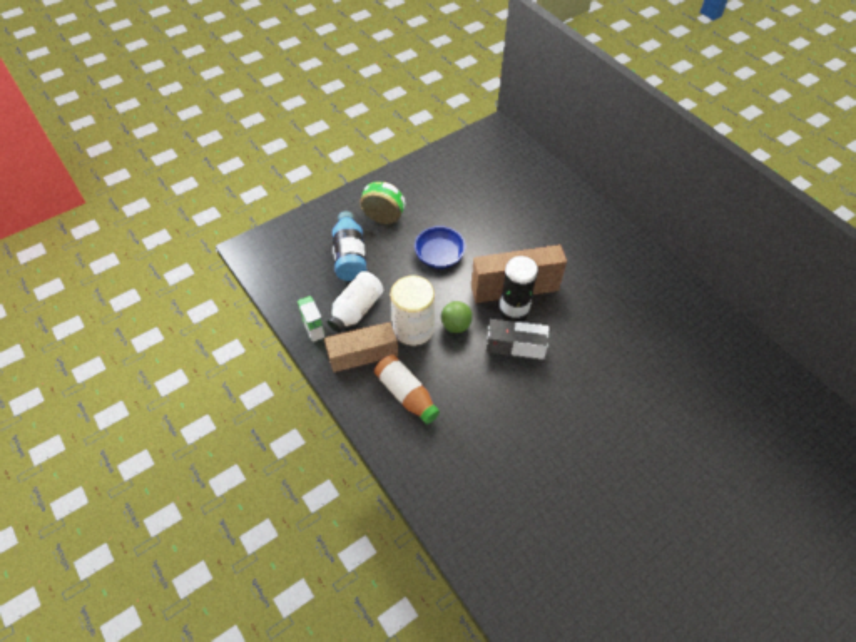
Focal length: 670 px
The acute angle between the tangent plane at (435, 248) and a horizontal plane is 1 deg.
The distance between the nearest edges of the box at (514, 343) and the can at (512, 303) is 2.2 centimetres.
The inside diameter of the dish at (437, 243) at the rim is 9.3 centimetres.
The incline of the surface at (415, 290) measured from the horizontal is 0 deg.
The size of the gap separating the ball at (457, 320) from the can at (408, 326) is 1.2 centimetres.
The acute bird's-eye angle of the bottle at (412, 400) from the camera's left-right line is 50 deg.
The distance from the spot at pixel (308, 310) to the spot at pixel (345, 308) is 6.4 centimetres.
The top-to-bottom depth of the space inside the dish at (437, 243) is 2.1 centimetres.
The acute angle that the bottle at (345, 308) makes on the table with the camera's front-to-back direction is 32 deg.
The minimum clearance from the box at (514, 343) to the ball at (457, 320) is 3.1 centimetres.
